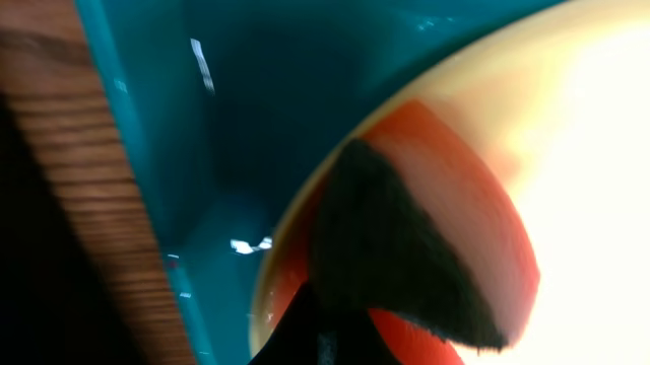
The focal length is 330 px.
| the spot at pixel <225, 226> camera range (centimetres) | 9.8 |
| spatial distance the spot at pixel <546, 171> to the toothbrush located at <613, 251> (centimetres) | Not in frame. |
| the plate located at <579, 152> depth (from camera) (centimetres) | 8.9 |
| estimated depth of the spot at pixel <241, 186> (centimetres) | 9.4 |
